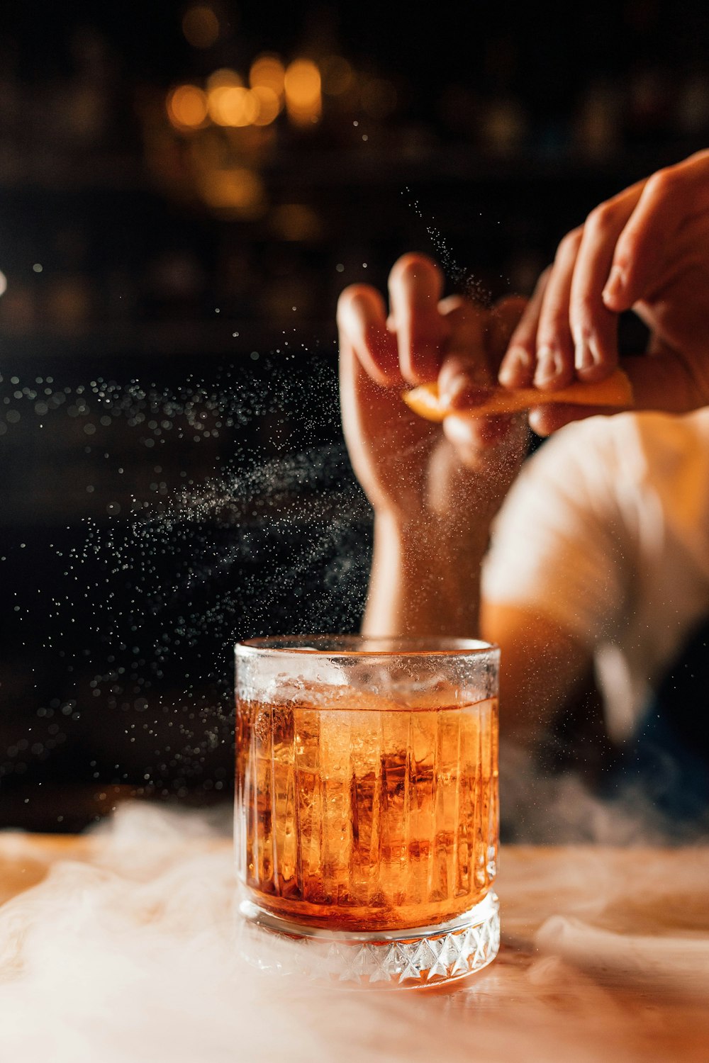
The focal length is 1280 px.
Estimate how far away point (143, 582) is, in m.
0.451
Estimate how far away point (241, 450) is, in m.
0.449
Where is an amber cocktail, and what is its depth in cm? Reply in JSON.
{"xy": [370, 801], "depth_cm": 37.8}
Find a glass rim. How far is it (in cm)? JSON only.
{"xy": [354, 641], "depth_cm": 43.5}
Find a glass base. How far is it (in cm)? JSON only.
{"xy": [373, 948], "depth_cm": 37.2}
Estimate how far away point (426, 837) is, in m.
0.379
